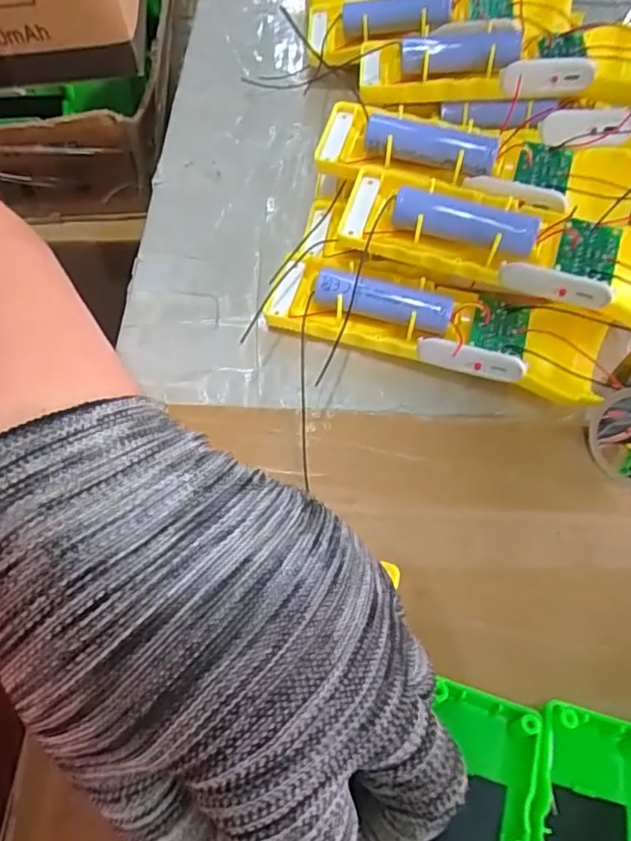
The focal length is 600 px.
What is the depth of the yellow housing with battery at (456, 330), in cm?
29.0
